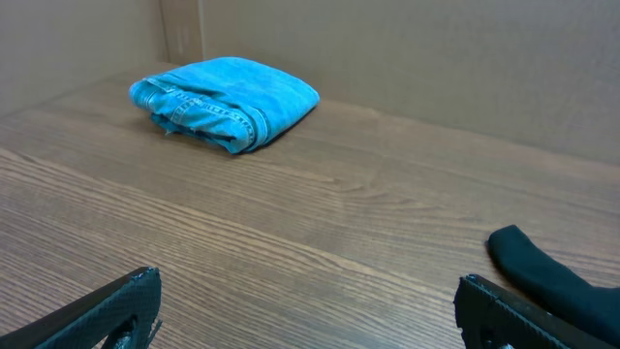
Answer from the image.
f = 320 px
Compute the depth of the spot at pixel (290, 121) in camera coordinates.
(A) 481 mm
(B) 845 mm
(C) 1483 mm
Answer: A
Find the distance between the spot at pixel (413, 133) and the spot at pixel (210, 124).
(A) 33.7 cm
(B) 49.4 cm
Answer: A
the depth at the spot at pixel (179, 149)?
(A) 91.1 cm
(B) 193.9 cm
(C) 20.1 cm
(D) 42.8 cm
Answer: D
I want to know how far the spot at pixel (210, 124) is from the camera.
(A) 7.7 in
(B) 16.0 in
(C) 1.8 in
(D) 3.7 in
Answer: B
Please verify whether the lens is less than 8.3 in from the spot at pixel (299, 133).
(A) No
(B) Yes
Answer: A
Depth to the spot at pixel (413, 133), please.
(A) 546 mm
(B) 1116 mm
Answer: A
